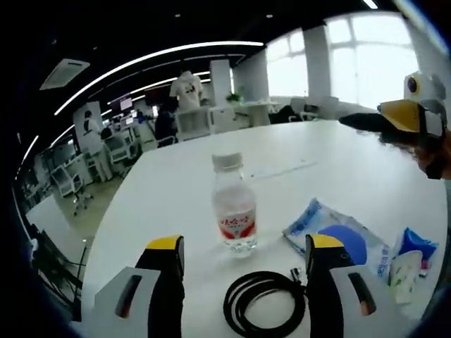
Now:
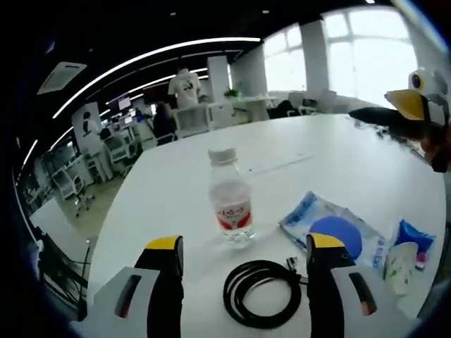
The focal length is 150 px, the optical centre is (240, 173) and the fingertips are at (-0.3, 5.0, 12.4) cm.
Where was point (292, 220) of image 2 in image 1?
[296, 229]
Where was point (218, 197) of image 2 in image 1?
[222, 204]
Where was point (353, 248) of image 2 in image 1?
[357, 256]
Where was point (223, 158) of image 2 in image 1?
[228, 163]
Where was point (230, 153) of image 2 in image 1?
[236, 159]
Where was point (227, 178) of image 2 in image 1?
[232, 184]
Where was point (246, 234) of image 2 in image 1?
[249, 244]
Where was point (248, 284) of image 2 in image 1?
[250, 295]
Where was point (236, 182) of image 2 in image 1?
[240, 189]
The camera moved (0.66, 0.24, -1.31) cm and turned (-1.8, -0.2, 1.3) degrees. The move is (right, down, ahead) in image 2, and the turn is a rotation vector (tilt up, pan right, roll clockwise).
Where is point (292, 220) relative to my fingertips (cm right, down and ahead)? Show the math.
Match in image 1: (296, 229)
Lens distortion: small
With the camera's turn undone = (296, 229) rotated by (1.8, 0.2, -1.3) degrees = (297, 222)
Shift in x = 297 - 292 = 5 px, too small to triangulate
Estimated depth ≈ 25.9 cm
Right of the camera ≈ 9.6 cm
Down from the camera ≈ 8.8 cm
From the fingertips = (right, down, depth) - fingertips = (9.6, 8.8, 25.9) - (-0.3, 5.0, 12.4) = (9.9, 3.8, 13.5) cm
Between the fingers? no
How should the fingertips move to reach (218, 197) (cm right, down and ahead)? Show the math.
Match in image 1: (222, 204)
Lens distortion: small
With the camera's turn undone = (222, 204) rotated by (1.8, 0.2, -1.3) degrees = (223, 199)
Shift in x = 223 - 218 = 5 px, too small to triangulate
Estimated depth ≈ 17.6 cm
Right of the camera = (x - centre x) × depth / focal length = (218 - 240) × 17.6 / 150 = -2.6 cm
Down from the camera = (y - centre y) × depth / focal length = (197 - 173) × 17.6 / 150 = 2.8 cm
From the fingertips = (right, down, depth) - fingertips = (-2.6, 2.8, 17.6) - (-0.3, 5.0, 12.4) = (-2.3, -2.2, 5.2) cm
Between the fingers? no
